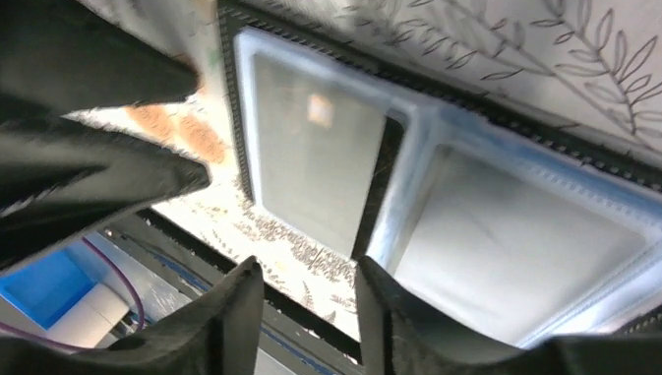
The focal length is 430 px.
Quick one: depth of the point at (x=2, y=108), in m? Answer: 0.102
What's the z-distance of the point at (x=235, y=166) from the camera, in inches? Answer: 8.1
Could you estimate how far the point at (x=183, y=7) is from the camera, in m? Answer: 0.151
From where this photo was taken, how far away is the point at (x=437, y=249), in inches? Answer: 6.2
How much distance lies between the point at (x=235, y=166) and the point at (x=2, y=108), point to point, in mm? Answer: 110
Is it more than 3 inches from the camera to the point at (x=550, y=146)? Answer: yes
